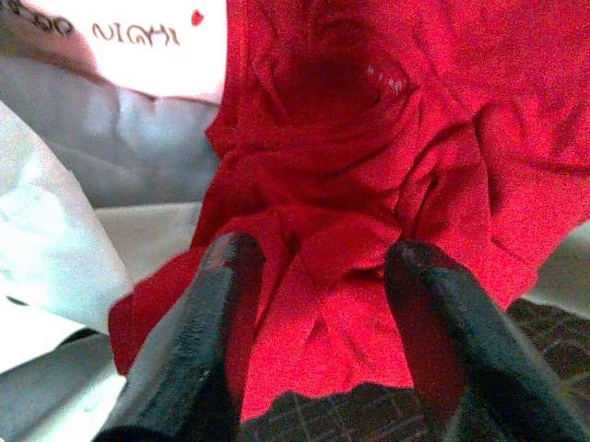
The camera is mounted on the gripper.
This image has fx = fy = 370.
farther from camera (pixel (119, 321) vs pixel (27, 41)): Pixel (27, 41).
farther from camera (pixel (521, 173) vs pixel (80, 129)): Pixel (80, 129).
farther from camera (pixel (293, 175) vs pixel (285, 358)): Pixel (293, 175).
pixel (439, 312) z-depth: 6.8 centimetres.
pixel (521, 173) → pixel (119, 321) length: 19.7 centimetres.
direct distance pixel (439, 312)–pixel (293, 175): 14.9 centimetres.
